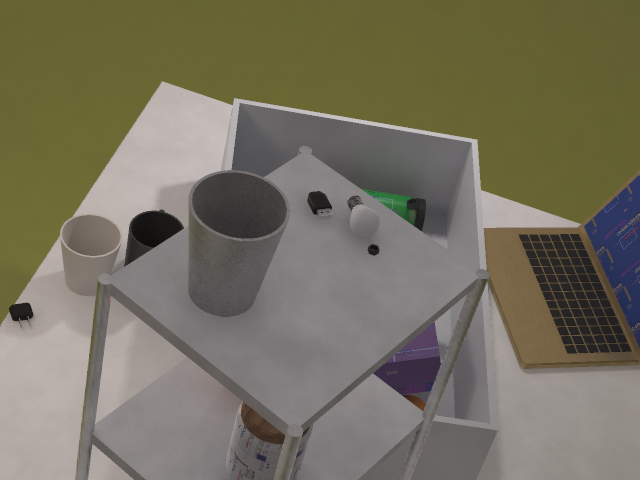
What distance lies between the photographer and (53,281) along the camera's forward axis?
84.12 inches

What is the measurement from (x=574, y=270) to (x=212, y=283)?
4.116ft

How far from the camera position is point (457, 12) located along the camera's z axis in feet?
13.024

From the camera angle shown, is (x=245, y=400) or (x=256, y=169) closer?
(x=245, y=400)

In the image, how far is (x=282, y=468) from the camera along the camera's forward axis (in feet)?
3.927

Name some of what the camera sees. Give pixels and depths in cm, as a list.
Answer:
- cup [88,243]: 214.4 cm
- laptop [572,286]: 232.6 cm

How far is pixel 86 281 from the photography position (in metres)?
2.099

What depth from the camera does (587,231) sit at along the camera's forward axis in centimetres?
241.6

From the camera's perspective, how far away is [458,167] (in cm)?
233.0

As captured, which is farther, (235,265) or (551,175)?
(551,175)

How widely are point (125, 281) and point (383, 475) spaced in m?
0.789

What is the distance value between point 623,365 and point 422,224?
1.285ft

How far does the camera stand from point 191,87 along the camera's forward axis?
3.510 meters

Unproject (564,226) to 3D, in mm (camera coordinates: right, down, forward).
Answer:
(423, -23, 2450)

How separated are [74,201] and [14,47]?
1.838 ft

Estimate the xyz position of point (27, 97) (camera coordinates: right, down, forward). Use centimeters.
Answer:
(-69.5, -33.9, 336.6)

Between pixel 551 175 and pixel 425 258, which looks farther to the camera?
pixel 551 175

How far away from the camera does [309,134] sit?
229.2 cm
